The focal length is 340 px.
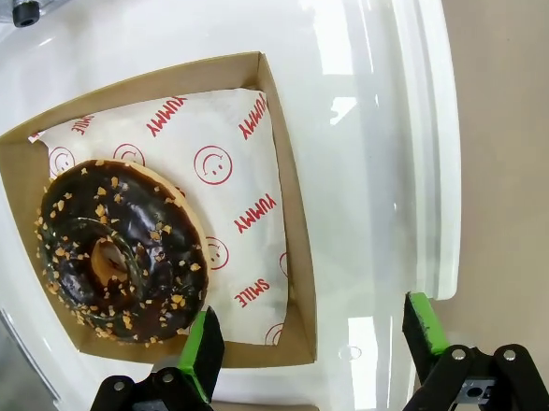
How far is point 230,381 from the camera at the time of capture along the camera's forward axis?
7.65 inches

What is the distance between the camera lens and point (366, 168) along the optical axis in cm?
14.0

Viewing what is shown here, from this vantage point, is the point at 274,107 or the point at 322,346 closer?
the point at 274,107

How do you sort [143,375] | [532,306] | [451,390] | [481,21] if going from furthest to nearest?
[143,375]
[532,306]
[481,21]
[451,390]

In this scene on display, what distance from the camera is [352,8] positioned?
11.7 centimetres

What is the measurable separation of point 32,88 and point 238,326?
17.2 cm

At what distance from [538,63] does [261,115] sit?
0.454 feet

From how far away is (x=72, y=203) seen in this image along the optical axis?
0.431 ft

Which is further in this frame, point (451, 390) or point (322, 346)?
point (322, 346)

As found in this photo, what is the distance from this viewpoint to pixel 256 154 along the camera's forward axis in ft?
0.467

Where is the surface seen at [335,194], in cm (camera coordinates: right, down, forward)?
(2.6, -0.5, 14.6)

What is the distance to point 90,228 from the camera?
13.4 cm

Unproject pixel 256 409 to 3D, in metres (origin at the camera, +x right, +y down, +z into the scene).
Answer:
(-0.012, 0.134, 0.194)

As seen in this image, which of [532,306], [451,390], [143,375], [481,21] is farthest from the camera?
[143,375]

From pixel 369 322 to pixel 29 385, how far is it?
0.279m

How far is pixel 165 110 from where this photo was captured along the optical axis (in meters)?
0.139

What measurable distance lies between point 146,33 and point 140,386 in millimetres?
137

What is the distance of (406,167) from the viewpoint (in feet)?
0.426

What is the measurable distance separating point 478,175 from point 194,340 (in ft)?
0.474

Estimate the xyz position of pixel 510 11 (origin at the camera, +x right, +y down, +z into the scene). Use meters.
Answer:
(0.110, -0.092, 0.112)

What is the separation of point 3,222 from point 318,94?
0.213 m

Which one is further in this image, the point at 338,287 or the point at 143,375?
the point at 143,375

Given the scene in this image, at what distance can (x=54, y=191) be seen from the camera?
0.134m
